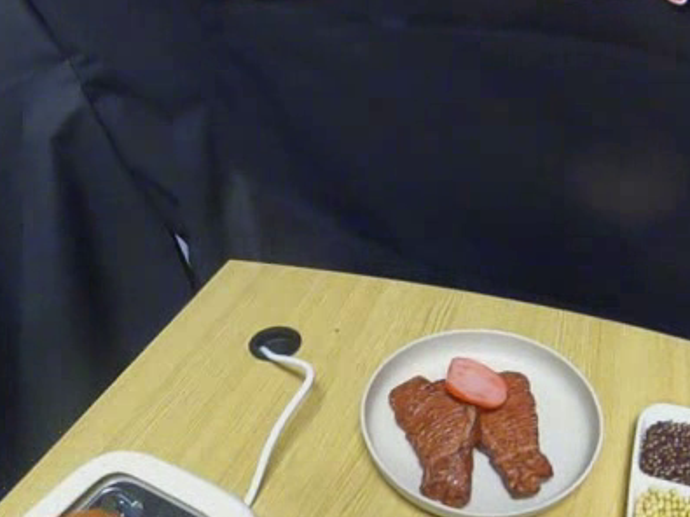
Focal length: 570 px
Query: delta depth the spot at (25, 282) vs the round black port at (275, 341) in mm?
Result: 284
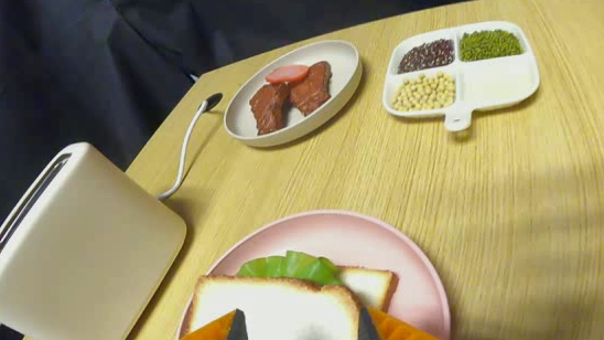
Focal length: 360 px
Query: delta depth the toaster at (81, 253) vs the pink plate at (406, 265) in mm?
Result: 53
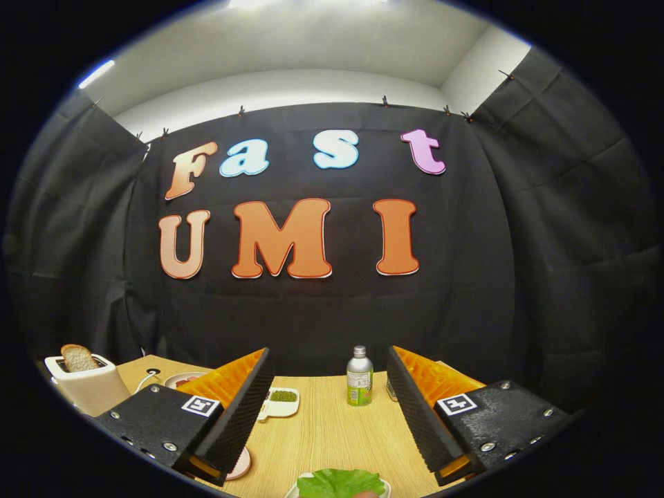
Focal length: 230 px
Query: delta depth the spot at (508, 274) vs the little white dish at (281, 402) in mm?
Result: 285
